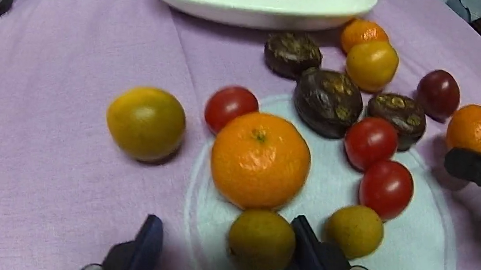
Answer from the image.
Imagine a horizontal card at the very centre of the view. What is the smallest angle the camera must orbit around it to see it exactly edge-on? around 53 degrees
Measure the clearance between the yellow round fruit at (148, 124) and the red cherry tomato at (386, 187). around 3.6 in
